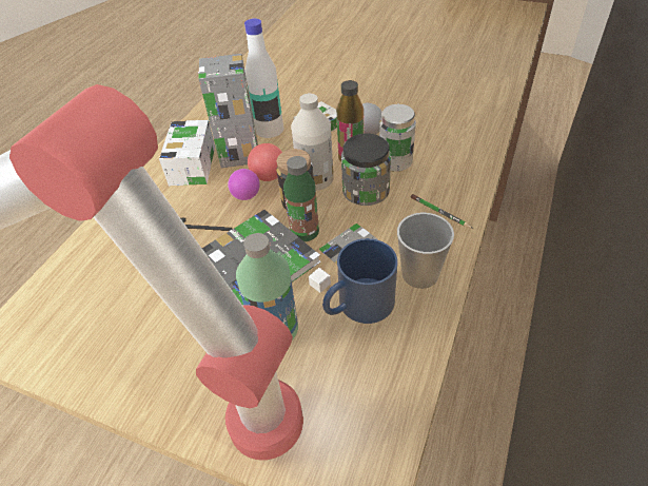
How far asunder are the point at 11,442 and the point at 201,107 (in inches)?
45.58

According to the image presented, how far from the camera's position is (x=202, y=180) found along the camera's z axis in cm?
100.7

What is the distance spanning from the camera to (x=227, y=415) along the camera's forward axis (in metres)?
0.668

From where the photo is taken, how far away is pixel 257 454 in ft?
2.123

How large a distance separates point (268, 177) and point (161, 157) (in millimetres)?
195

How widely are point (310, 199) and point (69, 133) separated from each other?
48.8 cm

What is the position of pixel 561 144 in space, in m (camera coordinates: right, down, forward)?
(1.037, -0.430, 2.345)

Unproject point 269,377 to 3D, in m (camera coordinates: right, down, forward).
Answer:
(-0.056, 0.137, 0.548)

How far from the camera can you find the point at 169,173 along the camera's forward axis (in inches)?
39.12

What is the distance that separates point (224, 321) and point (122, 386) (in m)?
0.322

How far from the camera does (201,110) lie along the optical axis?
3.883 ft

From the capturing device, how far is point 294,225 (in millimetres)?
877

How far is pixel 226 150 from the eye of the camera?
3.326 feet

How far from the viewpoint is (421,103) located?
3.785 ft

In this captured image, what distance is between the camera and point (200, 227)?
36.62 inches

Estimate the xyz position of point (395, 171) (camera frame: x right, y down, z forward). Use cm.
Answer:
(13.4, -13.5, 100.5)

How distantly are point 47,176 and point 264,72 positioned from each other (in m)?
0.673

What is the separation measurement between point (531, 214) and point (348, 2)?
1088mm
